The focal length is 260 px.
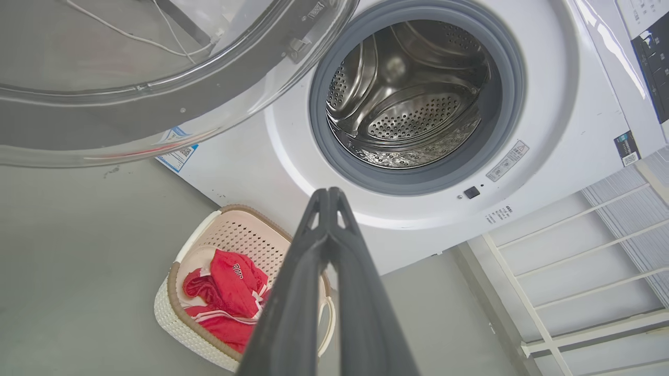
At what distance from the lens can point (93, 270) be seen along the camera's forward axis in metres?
0.417

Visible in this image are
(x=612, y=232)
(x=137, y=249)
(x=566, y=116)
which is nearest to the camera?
(x=566, y=116)

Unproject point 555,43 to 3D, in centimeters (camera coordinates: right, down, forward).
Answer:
(31.1, -19.1, 34.4)

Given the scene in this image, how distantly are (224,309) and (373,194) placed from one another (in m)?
0.359

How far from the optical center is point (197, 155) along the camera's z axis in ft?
1.772

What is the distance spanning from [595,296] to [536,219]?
23.34 inches

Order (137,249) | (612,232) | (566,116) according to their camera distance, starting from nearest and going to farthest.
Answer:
(566,116), (137,249), (612,232)

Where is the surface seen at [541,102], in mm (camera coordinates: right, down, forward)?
(327, -122, 393)

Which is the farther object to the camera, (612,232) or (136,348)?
(612,232)

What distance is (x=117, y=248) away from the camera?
1.500 feet

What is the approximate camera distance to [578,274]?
1630 mm

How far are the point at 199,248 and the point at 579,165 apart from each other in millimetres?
718

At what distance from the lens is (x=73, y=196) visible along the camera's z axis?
45.0 cm

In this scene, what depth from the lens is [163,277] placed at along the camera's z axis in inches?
19.03

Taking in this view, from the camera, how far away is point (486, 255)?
1.958 meters

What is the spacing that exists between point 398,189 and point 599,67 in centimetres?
35.5

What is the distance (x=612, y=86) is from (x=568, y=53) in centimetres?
8.9

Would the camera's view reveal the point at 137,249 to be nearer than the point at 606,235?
Yes

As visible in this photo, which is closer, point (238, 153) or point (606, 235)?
point (238, 153)

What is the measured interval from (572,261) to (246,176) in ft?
7.103

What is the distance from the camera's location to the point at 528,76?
37.6 centimetres

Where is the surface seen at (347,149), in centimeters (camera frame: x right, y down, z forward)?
(2.9, -6.1, 51.7)

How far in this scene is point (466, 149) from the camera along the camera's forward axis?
48.1cm
